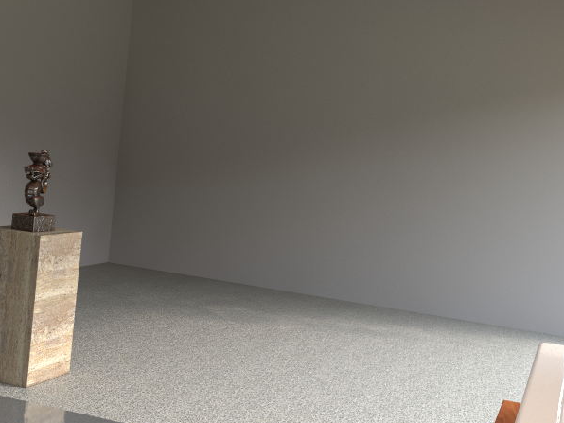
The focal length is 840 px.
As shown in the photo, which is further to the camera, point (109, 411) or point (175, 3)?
point (175, 3)

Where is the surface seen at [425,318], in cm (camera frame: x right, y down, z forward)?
(113, 84, 656)

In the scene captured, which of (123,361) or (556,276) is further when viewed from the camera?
(556,276)

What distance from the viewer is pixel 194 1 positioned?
739 cm

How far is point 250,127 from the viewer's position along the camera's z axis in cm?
724

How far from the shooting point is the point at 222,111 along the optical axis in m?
7.33

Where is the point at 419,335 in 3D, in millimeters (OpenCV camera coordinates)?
(973, 875, 5887)

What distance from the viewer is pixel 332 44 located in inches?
274

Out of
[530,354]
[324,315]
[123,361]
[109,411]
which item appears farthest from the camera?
[324,315]

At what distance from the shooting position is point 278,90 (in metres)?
7.14

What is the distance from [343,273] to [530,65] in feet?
7.38

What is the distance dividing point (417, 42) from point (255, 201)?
6.27 feet

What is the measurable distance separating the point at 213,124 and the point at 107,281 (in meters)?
1.64

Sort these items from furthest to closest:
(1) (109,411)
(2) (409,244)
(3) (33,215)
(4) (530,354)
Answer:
(2) (409,244), (4) (530,354), (3) (33,215), (1) (109,411)

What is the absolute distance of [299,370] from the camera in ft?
15.2

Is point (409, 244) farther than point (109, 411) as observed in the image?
Yes

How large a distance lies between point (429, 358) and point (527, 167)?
6.61ft

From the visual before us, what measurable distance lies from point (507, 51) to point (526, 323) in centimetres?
213

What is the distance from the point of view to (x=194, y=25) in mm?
7392

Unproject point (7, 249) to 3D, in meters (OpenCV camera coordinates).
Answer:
(-1.24, 0.17, 3.88)

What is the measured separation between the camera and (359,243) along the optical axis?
273 inches

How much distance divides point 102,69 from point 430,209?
3.04 m

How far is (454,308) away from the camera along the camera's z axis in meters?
6.68
